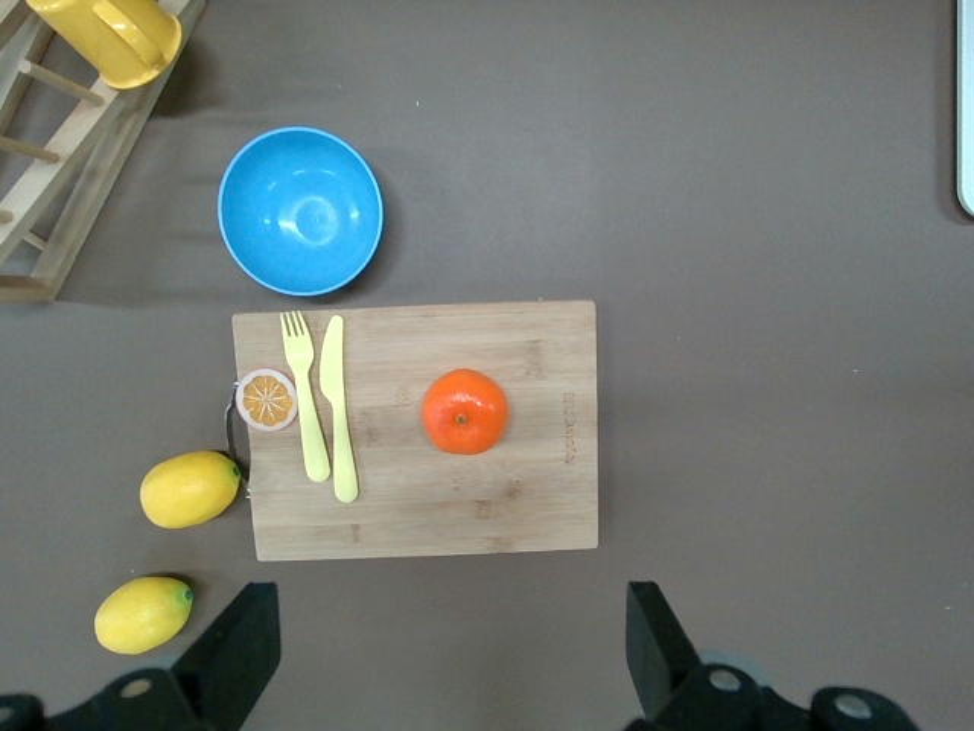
Q: Is the left half of the image free of the lemon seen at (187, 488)?
A: no
Q: Does the lemon come after or before the image centre in a right-to-left scan?
A: after
